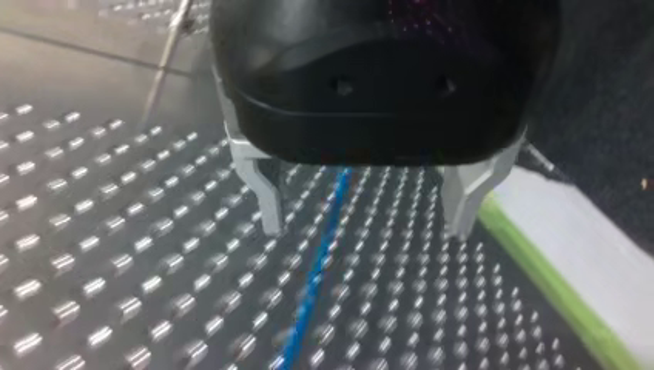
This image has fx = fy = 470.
1. Please tell me the depth of the surface at [283, 299] as seen from the camera. (in cm)
20.7 cm
2. depth of the thin post at [165, 59]
(in cm)
31.4 cm
3. closer one? the surface at [82, 159] / the surface at [619, 301]
the surface at [82, 159]
4. Which would the camera see as farther away: the surface at [101, 65] or the surface at [426, 107]?
the surface at [101, 65]
5. Tell me how far it is between the surface at [312, 304] and the thin post at [165, 59]. (in cm)
20.1 cm
6. The surface at [312, 304] is how far from the camera? (in cm)
21.4 cm
7. Say the depth of the surface at [199, 245]. (in cm)
20.5 cm
8. What is the direct line distance between the surface at [101, 65] and the surface at [82, 159]? (in cm)
9.0 cm
